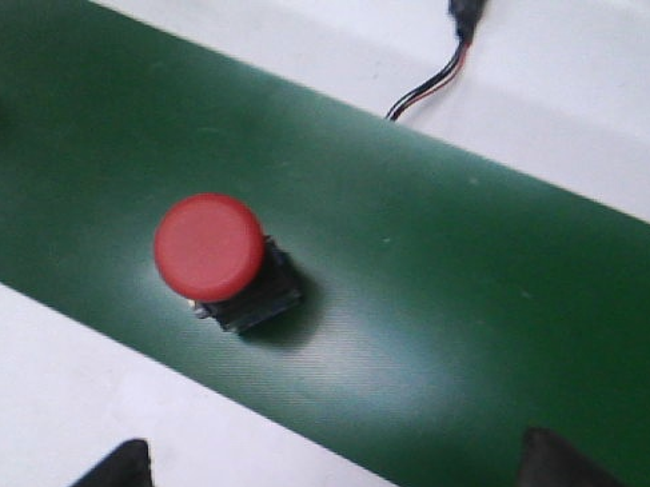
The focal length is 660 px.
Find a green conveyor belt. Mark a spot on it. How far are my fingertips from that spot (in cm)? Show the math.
Where the fingertips would meet: pixel (349, 484), depth: about 11.7 cm
Green conveyor belt: pixel (486, 303), depth: about 28.1 cm
Forward = object depth - fingertip depth = 28.1 - 11.7 = 16.4 cm
Right of the fingertips: about 6.3 cm
Down from the fingertips: about -3.2 cm
Total distance = sqrt(forward^2 + right^2 + down^2) = sqrt(16.4^2 + 6.3^2 + (-3.2)^2) = 17.9 cm
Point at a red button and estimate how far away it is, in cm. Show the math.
Pixel: (210, 240)
Edges: (185, 295), (233, 199)
Size in pixels = sqrt((233 - 185)^2 + (295 - 199)^2) = 107 px
Physical size: about 3.5 cm
Depth = focal length * physical size / size in pixels = 660 * 3.5 / 107 = 21.6 cm
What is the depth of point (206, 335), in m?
0.293
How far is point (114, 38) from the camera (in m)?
0.331
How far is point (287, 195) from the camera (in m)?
0.300
